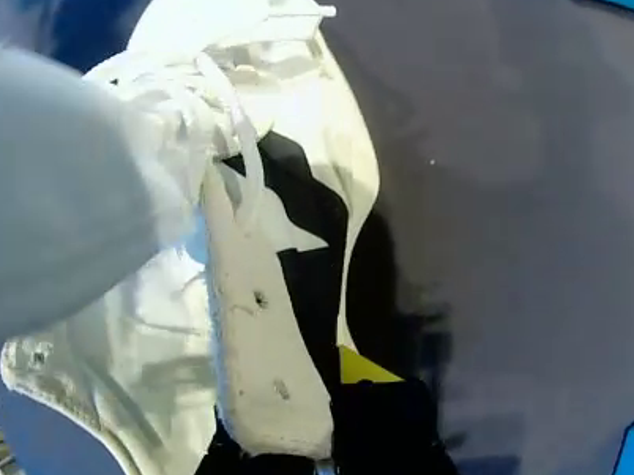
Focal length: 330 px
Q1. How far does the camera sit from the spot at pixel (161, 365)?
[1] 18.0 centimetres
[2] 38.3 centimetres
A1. 1

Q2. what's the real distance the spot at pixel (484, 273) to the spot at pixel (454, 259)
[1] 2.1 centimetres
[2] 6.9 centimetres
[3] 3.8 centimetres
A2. 1

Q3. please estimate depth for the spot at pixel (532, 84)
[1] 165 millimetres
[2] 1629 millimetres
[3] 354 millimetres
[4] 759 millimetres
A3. 1

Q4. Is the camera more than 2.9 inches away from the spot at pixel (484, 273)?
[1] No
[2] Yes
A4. 2

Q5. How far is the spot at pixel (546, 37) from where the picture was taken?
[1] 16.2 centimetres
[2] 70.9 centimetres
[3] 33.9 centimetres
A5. 1

